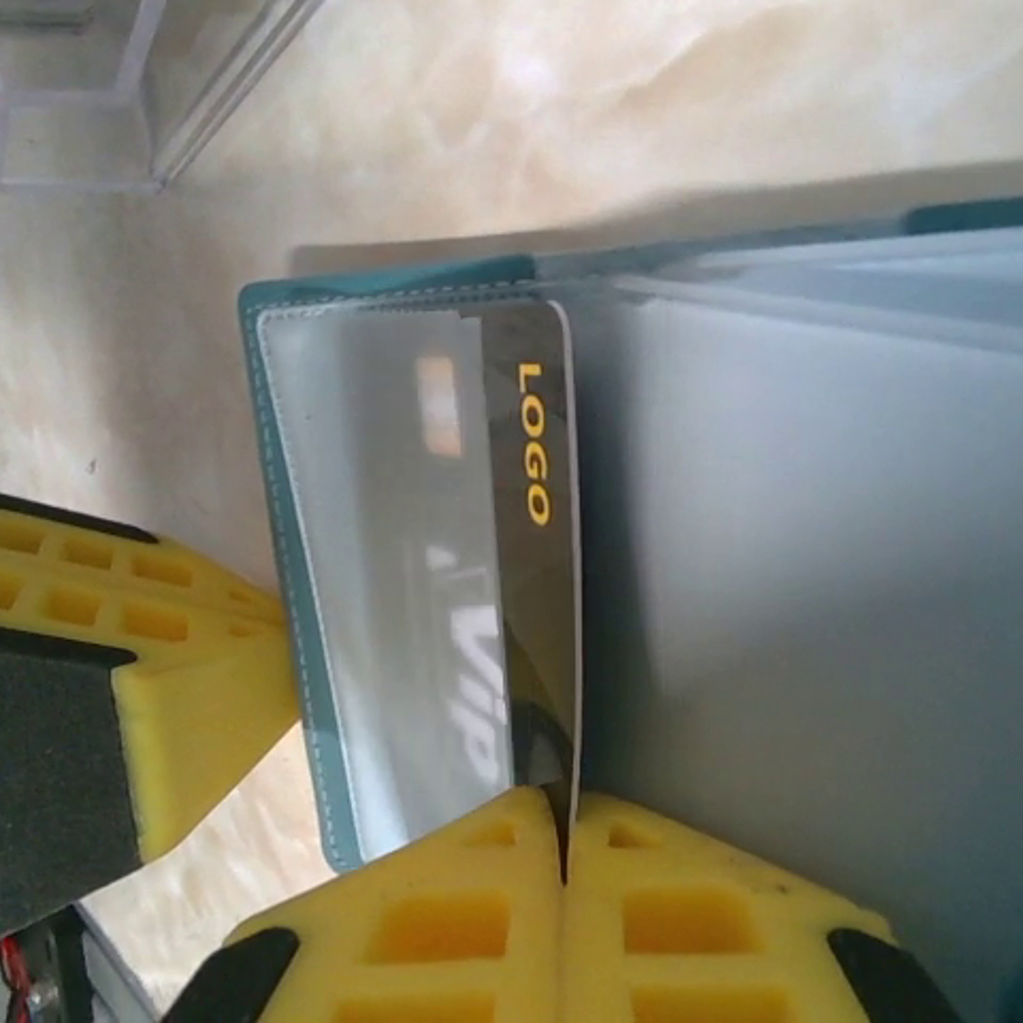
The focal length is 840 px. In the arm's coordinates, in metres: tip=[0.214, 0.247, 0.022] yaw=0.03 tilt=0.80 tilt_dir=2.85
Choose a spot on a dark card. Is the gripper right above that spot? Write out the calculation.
Dark card: at (538, 576)
Spot straight below the gripper: (642, 792)
Gap right in the image ≈ -0.008 m
Gap up in the image ≈ 0.028 m
Image right, in the arm's axes = (cos(yaw), sin(yaw)) = (cos(0.03), sin(0.03)) = (1.000, 0.030)
Image up, in the arm's axes = (-sin(yaw), cos(yaw)) = (-0.030, 1.000)
Move = gap right · image right + gap up · image up = -0.008 · (1.000, 0.030) + 0.028 · (-0.030, 1.000) = (-0.009, 0.028) m
Goal = tip + move = (0.214, 0.247) + (-0.009, 0.028) = (0.205, 0.275) m
Distance to move = √((-0.009)² + 0.028²) = 0.029 m
Lined up (within 0.02 m)? 0.029 ≥ 0.02, so no
